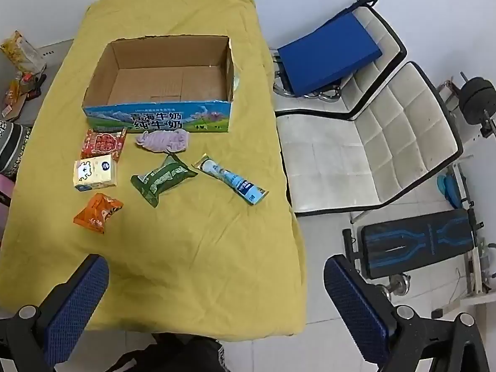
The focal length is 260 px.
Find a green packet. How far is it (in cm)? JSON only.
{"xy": [161, 178], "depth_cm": 50.2}
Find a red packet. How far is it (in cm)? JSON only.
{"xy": [103, 143], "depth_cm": 56.0}
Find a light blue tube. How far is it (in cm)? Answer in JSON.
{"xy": [232, 178], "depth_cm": 52.6}
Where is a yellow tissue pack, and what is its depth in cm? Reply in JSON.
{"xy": [94, 173], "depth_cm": 50.7}
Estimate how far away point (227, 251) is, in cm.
47.6
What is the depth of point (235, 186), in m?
0.520
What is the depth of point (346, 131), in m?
1.003
